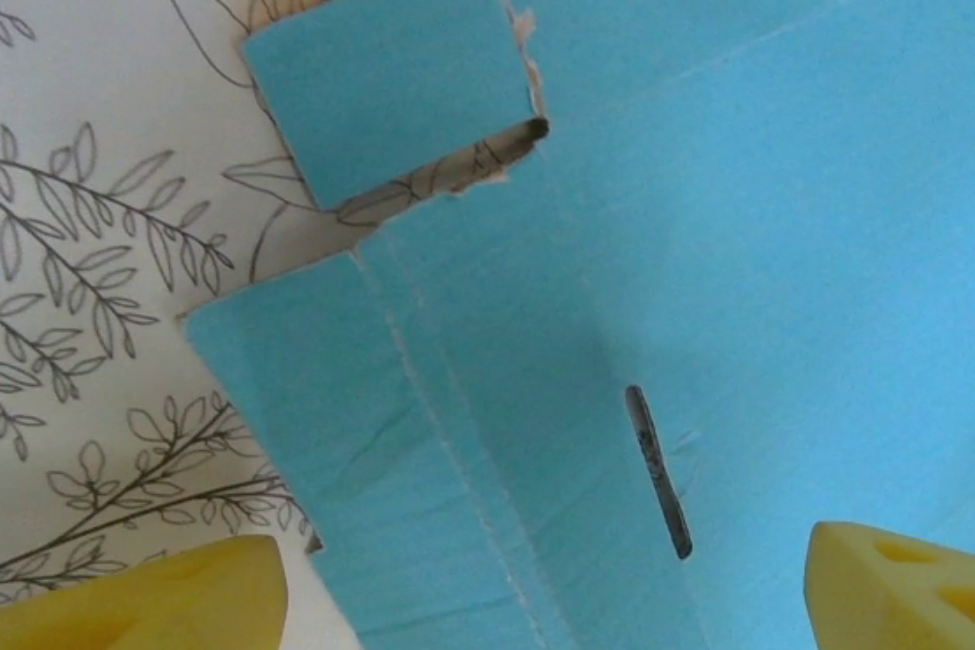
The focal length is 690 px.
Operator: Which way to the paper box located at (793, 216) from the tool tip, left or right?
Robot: right
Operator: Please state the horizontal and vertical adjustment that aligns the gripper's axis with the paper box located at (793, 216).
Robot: 4.9 centimeters to the right; 3.1 centimeters up
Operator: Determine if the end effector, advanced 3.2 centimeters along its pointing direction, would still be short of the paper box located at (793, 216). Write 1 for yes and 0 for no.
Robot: 1
